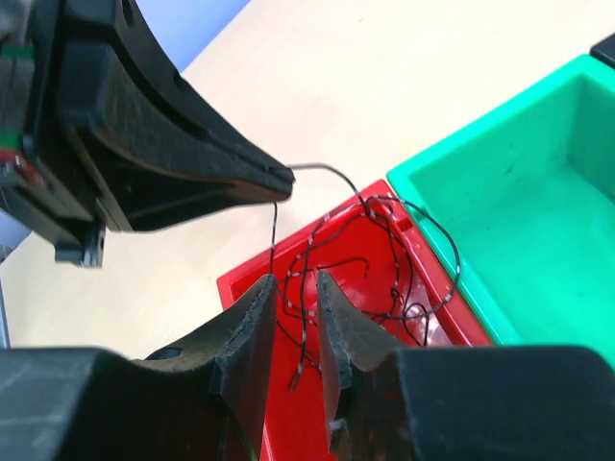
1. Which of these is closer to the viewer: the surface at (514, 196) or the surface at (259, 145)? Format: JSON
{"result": "surface at (514, 196)"}
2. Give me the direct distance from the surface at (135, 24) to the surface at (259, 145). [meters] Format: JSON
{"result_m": 0.287}
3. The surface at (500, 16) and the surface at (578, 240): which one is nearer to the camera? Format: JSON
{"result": "surface at (578, 240)"}
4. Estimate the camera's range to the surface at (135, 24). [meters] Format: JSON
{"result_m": 0.108}
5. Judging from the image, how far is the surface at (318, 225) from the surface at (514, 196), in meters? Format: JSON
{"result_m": 0.137}
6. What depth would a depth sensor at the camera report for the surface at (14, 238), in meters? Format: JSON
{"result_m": 0.583}
